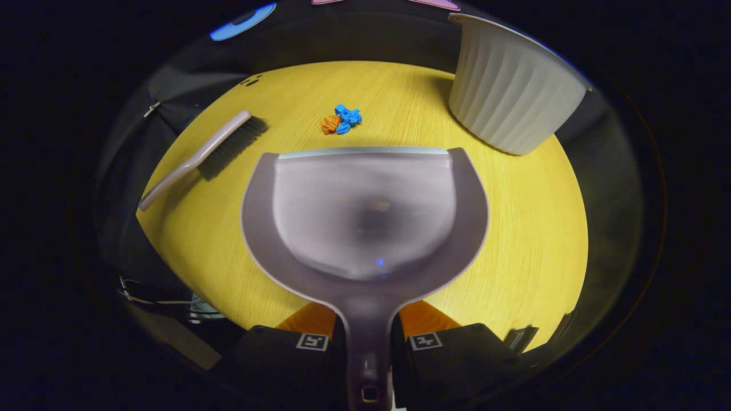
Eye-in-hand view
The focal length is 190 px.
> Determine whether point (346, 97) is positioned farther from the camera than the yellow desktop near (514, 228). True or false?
true
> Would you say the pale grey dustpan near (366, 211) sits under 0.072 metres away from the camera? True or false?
false
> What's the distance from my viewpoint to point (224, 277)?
around 168 millimetres
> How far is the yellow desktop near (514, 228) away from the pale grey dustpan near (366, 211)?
around 191 millimetres
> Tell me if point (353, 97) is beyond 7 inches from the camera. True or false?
true
